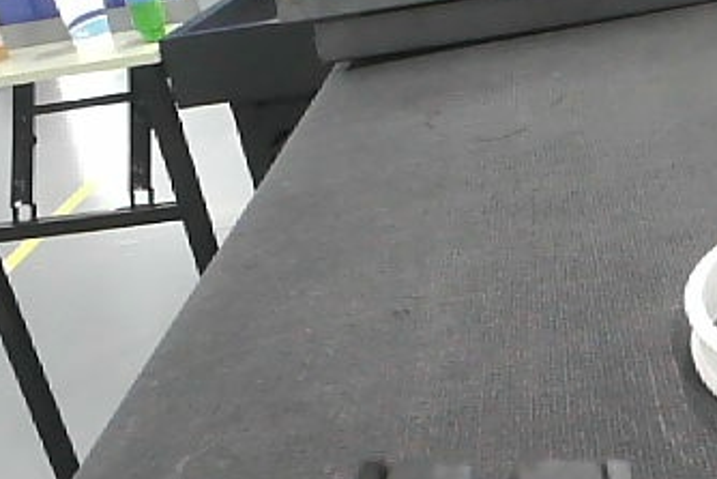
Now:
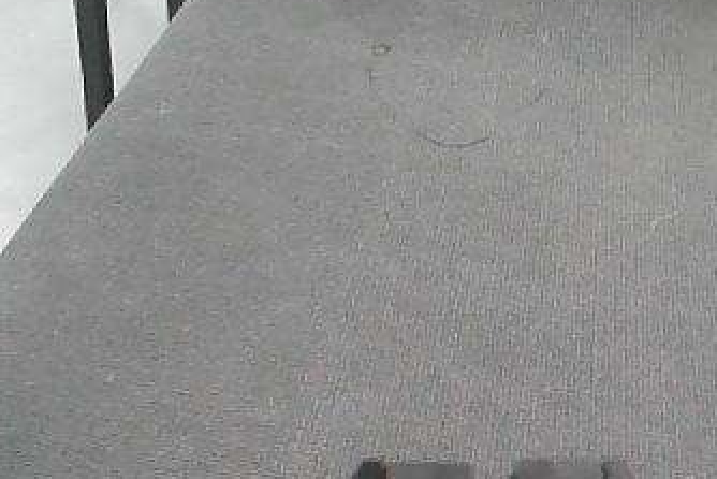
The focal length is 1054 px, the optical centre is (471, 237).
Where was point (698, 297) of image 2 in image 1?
[709, 149]
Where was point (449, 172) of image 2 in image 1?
[502, 149]
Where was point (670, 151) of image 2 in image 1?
[669, 94]
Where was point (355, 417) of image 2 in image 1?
[469, 262]
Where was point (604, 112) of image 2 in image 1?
[611, 92]
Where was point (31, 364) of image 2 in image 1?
[237, 302]
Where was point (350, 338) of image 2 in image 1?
[454, 232]
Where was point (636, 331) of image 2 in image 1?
[665, 175]
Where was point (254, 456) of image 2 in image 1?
[404, 294]
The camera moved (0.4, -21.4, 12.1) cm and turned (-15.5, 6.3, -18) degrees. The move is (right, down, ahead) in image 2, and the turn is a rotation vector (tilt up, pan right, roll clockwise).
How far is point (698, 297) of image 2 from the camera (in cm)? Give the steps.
Match in image 1: (709, 149)
Lens distortion: small
Without the rotation = (709, 149) rotated by (15.5, -6.3, 18) degrees = (661, -78)
Shift in y = -78 - 297 = -375 px
Pixels from centre = -78 - 237 = -315 px
Depth = (focal length * move down - pixels from centre * move ahead) / shift = (1054 * (-21.4) - (-315) * 12.1) / (-375) = (-22555.6 - (-3811.5)) / (-375) = -18744.1 / (-375) = 50.0 cm
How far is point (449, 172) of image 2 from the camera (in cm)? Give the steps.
Match in image 1: (502, 149)
Lens distortion: small
Without the rotation = (502, 149) rotated by (15.5, -6.3, 18) degrees = (459, -152)
Shift in y = -152 - 172 = -324 px
Pixels from centre = -152 - 237 = -389 px
Depth = (focal length * move down - pixels from centre * move ahead) / shift = (1054 * (-21.4) - (-389) * 12.1) / (-324) = (-22555.6 - (-4706.9)) / (-324) = -17848.7 / (-324) = 55.1 cm
